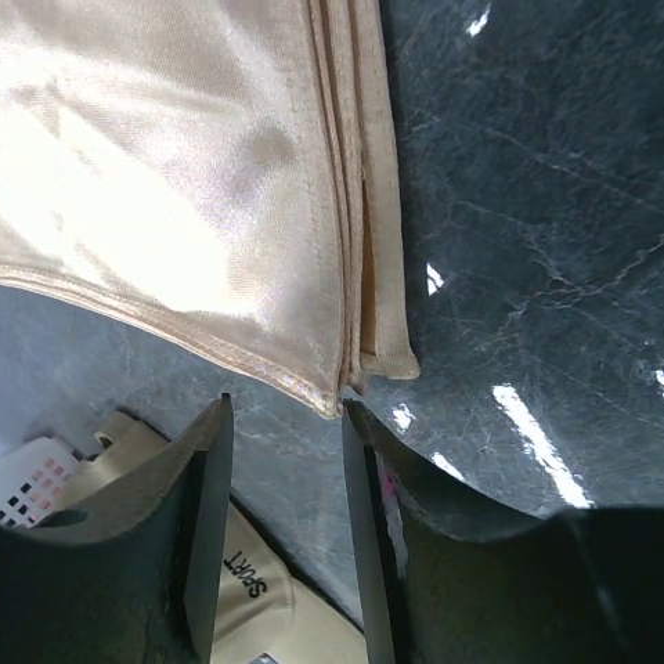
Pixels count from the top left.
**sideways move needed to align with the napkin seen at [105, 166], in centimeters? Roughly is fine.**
left by 5

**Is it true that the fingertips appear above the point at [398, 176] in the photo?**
no

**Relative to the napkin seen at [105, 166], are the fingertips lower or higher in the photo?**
lower

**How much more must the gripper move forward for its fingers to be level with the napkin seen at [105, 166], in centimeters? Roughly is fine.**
5

